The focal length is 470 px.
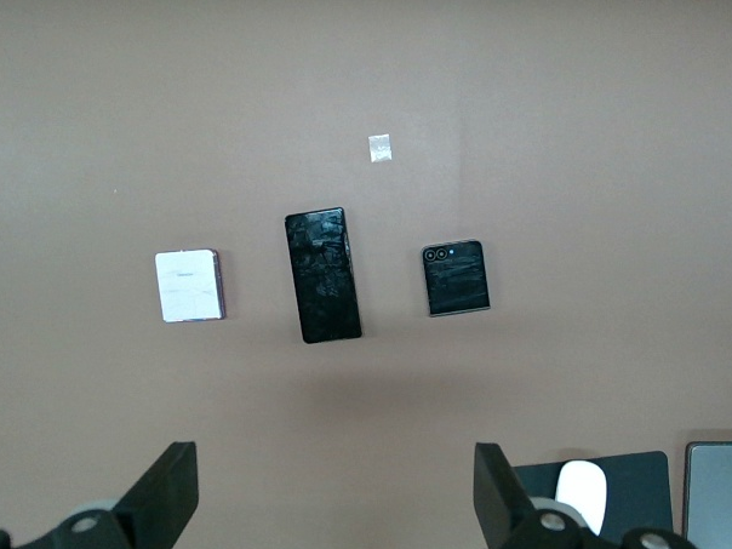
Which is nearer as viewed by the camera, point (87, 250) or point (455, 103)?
point (455, 103)

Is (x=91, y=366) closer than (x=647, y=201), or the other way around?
(x=647, y=201)

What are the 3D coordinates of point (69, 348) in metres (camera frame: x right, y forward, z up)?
(-0.380, 0.597, -0.095)

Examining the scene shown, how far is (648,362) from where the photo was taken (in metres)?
0.557

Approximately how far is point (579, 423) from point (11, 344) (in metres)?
0.725

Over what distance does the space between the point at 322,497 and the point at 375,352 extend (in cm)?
20.4

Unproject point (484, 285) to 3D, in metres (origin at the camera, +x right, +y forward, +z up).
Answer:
(0.139, 0.552, -0.013)

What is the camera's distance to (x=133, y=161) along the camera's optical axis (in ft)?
1.851

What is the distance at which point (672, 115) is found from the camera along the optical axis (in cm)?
52.3

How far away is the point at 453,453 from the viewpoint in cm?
58.3

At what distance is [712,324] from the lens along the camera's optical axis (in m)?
0.547

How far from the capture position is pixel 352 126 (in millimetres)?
545

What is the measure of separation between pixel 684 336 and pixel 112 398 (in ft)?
2.333

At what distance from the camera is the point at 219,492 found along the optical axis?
607 mm

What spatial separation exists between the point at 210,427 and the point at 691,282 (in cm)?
61.0

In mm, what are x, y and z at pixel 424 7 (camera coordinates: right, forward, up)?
(66, 524, 299)

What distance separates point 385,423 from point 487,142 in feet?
1.178

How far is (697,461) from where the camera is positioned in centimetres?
55.6

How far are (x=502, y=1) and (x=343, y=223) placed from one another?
0.303 m

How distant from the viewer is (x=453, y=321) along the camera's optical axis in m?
0.565

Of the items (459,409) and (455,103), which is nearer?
(455,103)
